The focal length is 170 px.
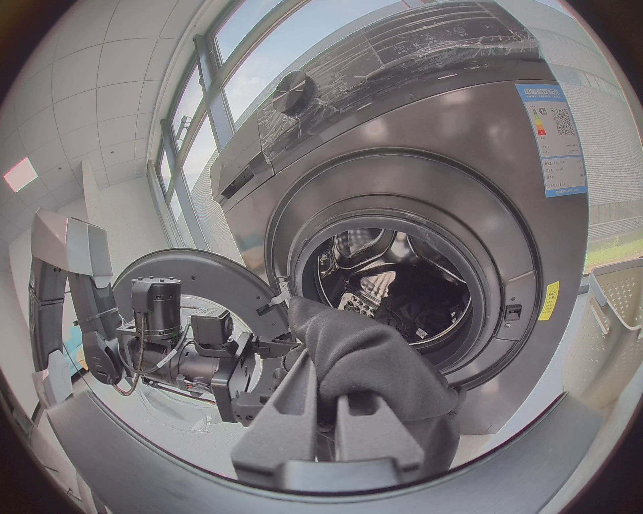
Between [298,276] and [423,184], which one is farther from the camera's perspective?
[298,276]

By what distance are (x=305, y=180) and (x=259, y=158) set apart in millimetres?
89

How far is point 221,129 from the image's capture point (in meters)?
1.05

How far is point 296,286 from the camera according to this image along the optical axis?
0.33 m

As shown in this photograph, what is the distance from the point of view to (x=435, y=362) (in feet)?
0.79

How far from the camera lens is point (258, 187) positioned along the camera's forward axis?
274 millimetres

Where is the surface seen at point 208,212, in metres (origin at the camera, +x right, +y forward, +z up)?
(-1.381, 1.861, 0.543)

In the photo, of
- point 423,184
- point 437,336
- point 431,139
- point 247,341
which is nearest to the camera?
point 431,139

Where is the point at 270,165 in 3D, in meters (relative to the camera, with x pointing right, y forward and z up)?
(-0.076, 0.238, 0.138)

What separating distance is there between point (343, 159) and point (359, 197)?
5.0 centimetres

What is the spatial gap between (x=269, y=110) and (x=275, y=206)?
150mm

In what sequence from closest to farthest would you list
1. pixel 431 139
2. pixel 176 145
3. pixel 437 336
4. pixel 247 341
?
pixel 431 139
pixel 247 341
pixel 437 336
pixel 176 145

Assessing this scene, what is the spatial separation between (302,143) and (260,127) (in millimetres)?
89

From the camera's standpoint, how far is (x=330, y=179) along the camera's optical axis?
0.681 feet

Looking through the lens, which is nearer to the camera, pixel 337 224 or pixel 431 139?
pixel 431 139

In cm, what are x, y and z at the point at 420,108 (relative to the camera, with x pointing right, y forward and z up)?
(9.4, 11.9, 14.0)

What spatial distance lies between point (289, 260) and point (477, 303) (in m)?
0.30

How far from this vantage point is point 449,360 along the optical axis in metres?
0.21

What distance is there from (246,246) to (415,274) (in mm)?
472

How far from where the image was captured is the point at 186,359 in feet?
0.44

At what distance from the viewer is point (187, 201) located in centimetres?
208.2

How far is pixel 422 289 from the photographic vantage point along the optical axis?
464 mm

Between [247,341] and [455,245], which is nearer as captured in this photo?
[455,245]
